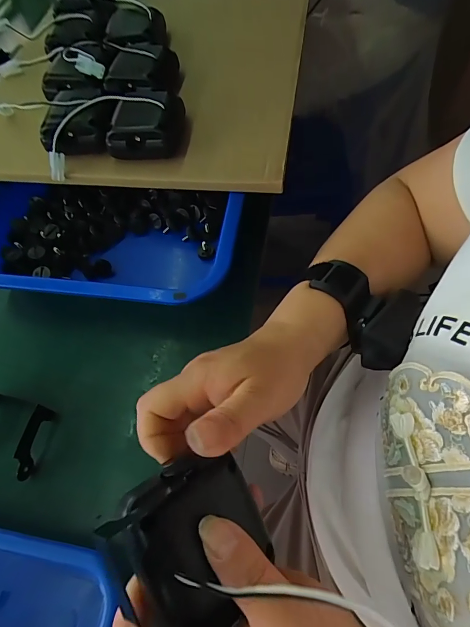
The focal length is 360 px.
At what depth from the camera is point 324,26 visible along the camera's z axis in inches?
31.22

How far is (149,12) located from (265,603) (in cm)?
54.9

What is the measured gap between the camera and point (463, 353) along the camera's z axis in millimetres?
193

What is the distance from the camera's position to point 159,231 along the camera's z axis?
36.6 cm

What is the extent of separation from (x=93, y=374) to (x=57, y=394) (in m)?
0.034

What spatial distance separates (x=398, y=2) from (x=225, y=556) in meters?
1.032

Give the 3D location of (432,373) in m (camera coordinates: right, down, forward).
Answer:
(0.111, 0.034, 0.202)

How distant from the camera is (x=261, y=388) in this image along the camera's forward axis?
200 mm

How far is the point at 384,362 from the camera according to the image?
24.4cm

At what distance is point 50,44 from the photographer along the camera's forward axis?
16.59 inches

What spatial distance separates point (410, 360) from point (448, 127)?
148.7cm

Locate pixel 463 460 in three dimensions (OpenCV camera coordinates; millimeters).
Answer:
(117, 75, 184)

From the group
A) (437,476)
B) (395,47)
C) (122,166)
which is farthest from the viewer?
(395,47)

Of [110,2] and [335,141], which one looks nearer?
[110,2]

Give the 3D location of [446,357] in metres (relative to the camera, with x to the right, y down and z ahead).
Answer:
(0.118, 0.024, 0.200)

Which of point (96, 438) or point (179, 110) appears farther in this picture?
point (179, 110)

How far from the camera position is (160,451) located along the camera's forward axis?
0.202 metres

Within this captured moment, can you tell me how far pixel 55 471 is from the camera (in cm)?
27.9

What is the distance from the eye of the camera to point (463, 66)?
1098mm

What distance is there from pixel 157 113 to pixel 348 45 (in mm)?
789

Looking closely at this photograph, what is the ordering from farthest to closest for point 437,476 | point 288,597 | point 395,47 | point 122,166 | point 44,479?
1. point 395,47
2. point 122,166
3. point 44,479
4. point 437,476
5. point 288,597

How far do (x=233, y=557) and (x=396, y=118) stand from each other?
1.063 m

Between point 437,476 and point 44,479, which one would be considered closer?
point 437,476
